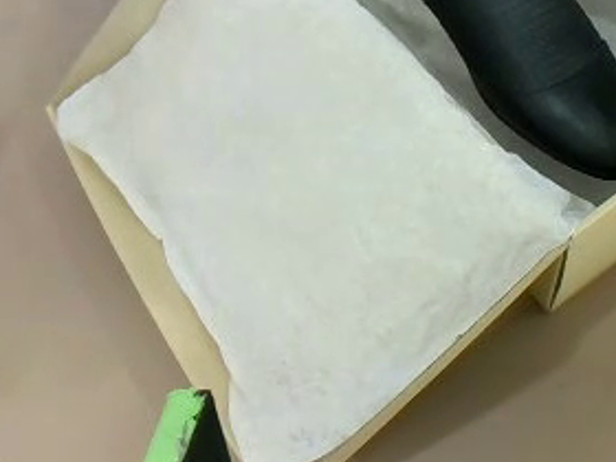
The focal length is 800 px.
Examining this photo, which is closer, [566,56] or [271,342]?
[566,56]

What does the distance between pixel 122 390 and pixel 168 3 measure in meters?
0.270

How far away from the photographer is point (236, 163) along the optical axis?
510 millimetres

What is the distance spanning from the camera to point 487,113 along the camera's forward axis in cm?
53.0

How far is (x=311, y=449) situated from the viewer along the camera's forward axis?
42.2 cm

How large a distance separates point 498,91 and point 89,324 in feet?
1.031

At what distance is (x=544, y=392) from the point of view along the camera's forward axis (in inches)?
18.14

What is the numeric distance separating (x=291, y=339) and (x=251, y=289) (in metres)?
0.044

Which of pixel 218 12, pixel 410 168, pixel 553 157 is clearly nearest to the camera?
pixel 410 168

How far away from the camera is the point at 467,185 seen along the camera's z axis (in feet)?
1.322

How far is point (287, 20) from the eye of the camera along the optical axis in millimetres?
489

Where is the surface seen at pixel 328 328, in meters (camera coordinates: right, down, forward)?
(0.011, 0.056, 0.457)

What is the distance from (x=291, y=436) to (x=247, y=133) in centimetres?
19.1

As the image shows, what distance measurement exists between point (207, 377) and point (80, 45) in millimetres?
333

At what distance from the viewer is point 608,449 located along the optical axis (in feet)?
1.437

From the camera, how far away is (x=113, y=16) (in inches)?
21.68

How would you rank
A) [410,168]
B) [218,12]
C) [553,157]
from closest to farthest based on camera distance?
1. [410,168]
2. [553,157]
3. [218,12]

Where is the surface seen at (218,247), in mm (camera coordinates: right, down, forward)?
(-58, 11, 518)

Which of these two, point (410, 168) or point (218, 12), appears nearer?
point (410, 168)

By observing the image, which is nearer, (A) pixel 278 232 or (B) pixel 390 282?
(B) pixel 390 282

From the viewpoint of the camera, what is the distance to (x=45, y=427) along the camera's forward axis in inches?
20.18

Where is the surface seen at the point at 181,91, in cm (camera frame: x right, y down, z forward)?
(-8.9, -9.5, 54.5)

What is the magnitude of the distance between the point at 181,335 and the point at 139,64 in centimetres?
20.5
